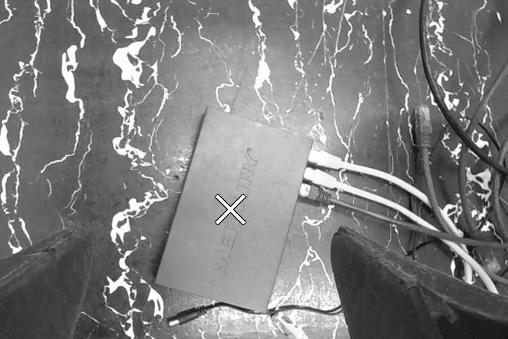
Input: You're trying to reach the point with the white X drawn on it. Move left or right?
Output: right
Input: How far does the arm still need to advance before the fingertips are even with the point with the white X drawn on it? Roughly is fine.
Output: 12 cm
